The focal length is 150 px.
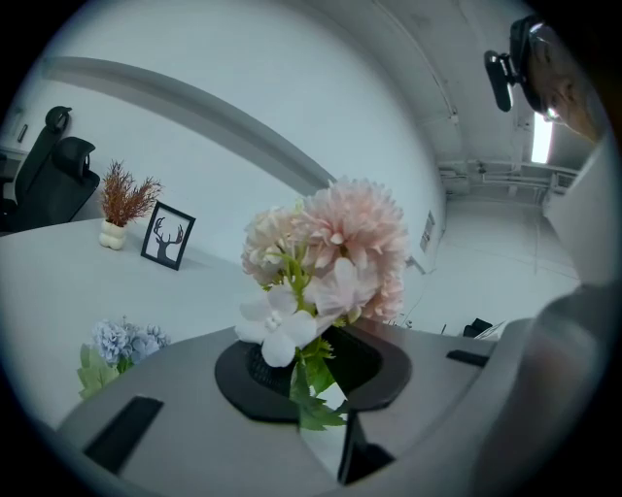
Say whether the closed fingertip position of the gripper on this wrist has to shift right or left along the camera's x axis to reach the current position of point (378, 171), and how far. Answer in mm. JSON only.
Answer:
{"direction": "right", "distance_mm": 526}

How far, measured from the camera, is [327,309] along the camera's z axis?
0.258 feet

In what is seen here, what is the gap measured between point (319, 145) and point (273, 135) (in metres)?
0.257

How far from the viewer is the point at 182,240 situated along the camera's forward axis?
1.357 ft

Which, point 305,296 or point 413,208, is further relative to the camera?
point 413,208

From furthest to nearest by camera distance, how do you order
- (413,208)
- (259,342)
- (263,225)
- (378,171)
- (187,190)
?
(413,208), (378,171), (187,190), (263,225), (259,342)

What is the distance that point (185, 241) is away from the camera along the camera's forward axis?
0.420 metres

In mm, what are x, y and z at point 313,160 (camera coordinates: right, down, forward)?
(24, -472, 740)

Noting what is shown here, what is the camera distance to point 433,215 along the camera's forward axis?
172.8 centimetres

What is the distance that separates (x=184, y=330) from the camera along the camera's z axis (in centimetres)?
23.3

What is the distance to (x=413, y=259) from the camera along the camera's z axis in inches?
64.52

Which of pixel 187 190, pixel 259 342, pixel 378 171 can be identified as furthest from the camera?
pixel 378 171

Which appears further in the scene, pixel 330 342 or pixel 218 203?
pixel 218 203

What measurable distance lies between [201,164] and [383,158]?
1.250 m

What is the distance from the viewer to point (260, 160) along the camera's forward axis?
74.1 cm

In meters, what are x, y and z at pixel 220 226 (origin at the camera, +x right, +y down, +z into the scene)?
(-0.476, -0.104, 0.713)

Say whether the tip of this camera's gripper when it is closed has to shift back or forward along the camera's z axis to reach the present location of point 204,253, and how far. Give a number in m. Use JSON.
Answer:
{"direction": "forward", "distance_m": 0.576}

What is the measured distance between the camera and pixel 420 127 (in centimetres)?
124.4

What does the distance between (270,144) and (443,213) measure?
2851 millimetres

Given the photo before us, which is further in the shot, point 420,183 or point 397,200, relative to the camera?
point 420,183

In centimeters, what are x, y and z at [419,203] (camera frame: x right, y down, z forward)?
(127.4, -49.5, 142.5)

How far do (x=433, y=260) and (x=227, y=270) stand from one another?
2816 mm

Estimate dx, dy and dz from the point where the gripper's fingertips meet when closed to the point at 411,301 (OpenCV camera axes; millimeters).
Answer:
(1639, 839, 1883)

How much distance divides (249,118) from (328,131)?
0.447 meters

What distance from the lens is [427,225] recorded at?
164.5cm

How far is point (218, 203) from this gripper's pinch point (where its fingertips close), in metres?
0.803

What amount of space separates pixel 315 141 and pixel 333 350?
0.909 m
